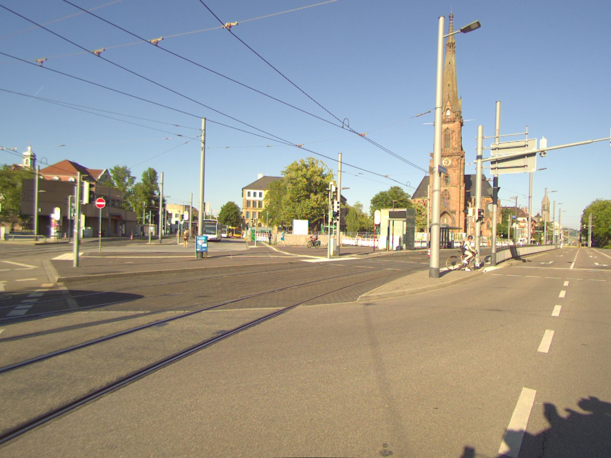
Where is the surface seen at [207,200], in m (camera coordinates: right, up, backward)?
(-5.58, 1.55, -21.60)

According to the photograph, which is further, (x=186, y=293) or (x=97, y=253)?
(x=97, y=253)

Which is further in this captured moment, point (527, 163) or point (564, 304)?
point (527, 163)

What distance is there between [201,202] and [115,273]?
9.68 meters

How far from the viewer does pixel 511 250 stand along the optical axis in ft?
90.9

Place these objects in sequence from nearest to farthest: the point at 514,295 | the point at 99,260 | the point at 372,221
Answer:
the point at 514,295
the point at 99,260
the point at 372,221

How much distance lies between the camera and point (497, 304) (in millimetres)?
8122

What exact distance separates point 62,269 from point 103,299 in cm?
636

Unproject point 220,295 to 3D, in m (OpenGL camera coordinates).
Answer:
(-2.04, -1.53, -9.04)

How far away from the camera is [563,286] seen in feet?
36.4

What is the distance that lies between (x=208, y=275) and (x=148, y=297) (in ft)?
14.2

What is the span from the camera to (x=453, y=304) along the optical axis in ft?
26.6

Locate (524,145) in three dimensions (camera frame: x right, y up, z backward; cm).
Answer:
(1065, 387, -1798)

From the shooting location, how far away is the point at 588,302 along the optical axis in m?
8.66

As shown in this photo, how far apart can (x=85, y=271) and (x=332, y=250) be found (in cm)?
1776

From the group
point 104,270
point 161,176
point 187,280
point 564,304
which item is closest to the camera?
point 564,304

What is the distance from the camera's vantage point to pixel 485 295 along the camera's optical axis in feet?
30.9

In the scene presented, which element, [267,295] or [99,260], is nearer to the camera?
[267,295]

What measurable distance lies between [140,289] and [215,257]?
10134 millimetres

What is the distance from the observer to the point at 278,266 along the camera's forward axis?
16716 millimetres

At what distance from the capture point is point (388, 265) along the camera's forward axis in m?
18.6

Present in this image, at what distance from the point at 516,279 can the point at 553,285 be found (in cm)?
171

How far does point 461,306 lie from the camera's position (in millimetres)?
7960
